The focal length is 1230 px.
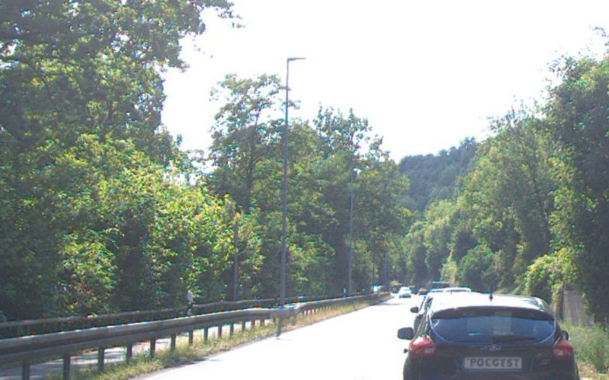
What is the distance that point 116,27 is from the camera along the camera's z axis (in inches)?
1088

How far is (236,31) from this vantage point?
40144mm

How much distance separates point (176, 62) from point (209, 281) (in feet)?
75.3

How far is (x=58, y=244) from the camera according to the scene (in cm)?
3131

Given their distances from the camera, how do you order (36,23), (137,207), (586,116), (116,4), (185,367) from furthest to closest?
(137,207) → (586,116) → (36,23) → (116,4) → (185,367)

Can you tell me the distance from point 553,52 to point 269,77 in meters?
44.8

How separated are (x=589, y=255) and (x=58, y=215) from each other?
48.1 feet

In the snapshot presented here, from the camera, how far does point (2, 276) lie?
92.2ft

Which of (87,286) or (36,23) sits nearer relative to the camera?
(36,23)

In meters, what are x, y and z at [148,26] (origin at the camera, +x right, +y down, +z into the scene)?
(-3.80, -3.82, 31.56)

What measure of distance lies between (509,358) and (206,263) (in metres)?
34.6

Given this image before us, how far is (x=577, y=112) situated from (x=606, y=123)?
6.46ft

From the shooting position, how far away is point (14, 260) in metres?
30.4

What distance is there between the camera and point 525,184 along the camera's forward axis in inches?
2846

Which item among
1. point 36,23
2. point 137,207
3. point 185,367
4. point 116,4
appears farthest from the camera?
point 137,207

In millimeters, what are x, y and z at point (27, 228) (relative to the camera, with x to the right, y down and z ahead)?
(-6489, 899, 30215)

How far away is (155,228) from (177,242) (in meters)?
3.94

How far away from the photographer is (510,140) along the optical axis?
73.2 metres

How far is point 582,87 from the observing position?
3497 cm

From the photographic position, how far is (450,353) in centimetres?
1150

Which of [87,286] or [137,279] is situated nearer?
[87,286]

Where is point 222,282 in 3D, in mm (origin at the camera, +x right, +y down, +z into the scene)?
(-3468, 3787, 53826)
